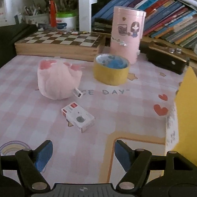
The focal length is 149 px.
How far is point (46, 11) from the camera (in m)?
0.618
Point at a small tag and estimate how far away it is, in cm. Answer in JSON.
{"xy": [78, 93], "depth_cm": 25.9}
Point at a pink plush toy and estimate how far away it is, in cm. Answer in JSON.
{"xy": [58, 81], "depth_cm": 25.0}
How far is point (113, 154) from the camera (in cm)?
21.0
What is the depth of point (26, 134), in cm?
23.5
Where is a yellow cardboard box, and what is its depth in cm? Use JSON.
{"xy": [195, 126], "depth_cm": 12.7}
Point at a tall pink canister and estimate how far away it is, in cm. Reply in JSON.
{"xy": [126, 34], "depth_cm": 33.6}
